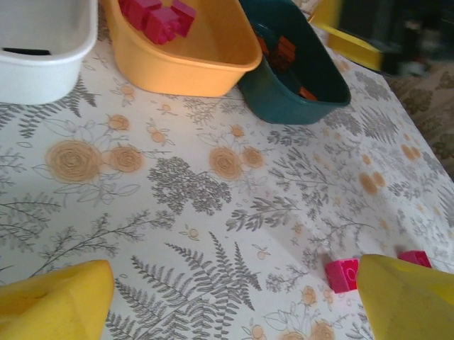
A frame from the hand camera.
Q1. With y measured upward from the image's bottom edge, which of the pink brick near (163, 24) or the pink lego near (341, 272) comes first when sorting by y ascending?
A1. The pink lego.

Q2. Reading the picture downward from its upper edge, which comes last, the pink lego near (341, 272) or the pink brick near (163, 24)?
A2. The pink lego.

Q3. In a top-bottom mirrored copy of this photo, which side shows the white tray near (59, 26), right or left?
A3. Left.

Q4. If the camera pans right, does the white tray near (59, 26) leave the frame later or earlier than whatever is at the centre right now?
A4. Earlier.

Q5. Suppose the pink lego near (341, 272) is moved to where the pink brick near (163, 24) now sits. Which way does it go in the image, left or right?
A5. Left.

Q6. Would tapping the pink lego near (341, 272) from the right move it closer to the middle of the image?
A6. Yes.

